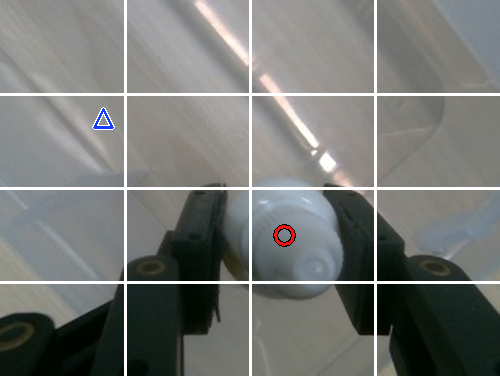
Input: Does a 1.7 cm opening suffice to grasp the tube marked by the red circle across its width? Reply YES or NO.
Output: NO.
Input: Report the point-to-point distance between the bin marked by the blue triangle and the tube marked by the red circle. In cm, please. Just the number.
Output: 15.1
